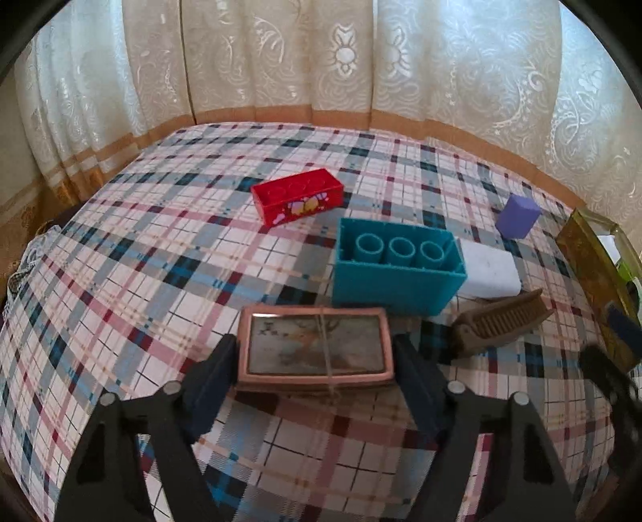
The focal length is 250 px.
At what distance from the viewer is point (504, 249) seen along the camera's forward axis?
16.8 centimetres

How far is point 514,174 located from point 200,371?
0.432 meters

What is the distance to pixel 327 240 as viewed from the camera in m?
0.169

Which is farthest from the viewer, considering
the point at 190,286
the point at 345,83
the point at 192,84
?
the point at 192,84

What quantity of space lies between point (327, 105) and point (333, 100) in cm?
1.3

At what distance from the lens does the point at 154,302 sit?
0.445 feet

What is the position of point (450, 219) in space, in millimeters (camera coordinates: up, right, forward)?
(49, 119, 188)

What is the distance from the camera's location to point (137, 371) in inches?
4.20

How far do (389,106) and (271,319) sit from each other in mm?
316

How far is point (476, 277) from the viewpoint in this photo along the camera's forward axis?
126mm

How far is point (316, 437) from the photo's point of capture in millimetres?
94

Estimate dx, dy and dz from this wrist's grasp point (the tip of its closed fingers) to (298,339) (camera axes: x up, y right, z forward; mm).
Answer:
(6, -7, -24)

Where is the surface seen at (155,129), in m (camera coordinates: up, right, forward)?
(0.290, -0.317, 0.350)

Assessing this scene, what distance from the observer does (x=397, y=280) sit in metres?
0.106

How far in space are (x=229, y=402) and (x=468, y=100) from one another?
419mm

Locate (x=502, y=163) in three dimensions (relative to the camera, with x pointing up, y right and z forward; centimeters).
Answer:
(16.8, 28.6, 26.1)

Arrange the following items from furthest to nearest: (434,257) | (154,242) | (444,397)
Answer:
(154,242) → (434,257) → (444,397)

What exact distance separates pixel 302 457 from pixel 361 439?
0.028 meters

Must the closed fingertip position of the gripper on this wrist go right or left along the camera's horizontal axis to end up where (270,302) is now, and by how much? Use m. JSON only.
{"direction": "left", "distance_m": 0.025}

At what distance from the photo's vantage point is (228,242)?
0.168m

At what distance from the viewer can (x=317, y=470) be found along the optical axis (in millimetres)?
84

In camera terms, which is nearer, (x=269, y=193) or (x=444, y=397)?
(x=444, y=397)

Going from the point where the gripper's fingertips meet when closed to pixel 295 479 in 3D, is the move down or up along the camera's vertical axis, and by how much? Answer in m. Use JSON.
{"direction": "down", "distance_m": 0.056}

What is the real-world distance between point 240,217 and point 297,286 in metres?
0.082

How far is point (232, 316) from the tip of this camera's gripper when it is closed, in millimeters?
47

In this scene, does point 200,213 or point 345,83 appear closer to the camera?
point 200,213

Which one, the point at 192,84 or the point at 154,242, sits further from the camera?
the point at 192,84
